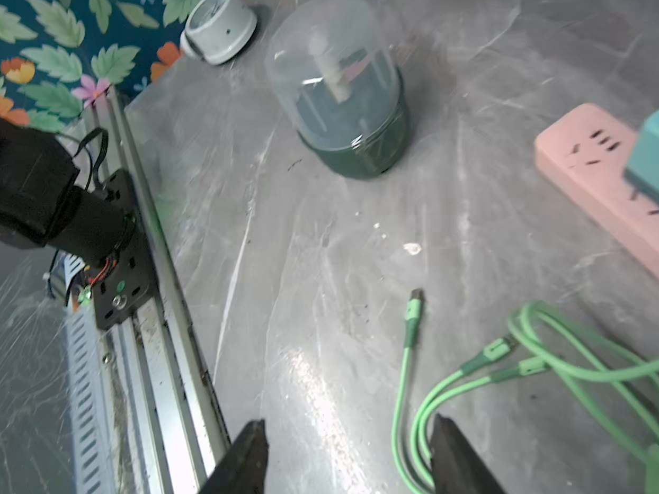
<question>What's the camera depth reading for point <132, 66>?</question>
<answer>23.6 in.</answer>
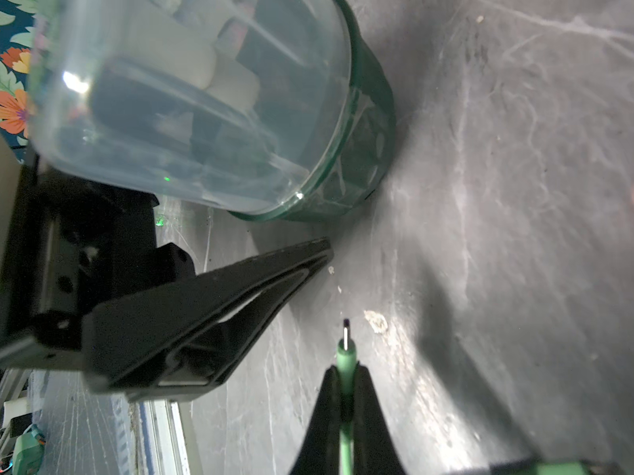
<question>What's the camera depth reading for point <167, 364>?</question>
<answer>3.6 in.</answer>
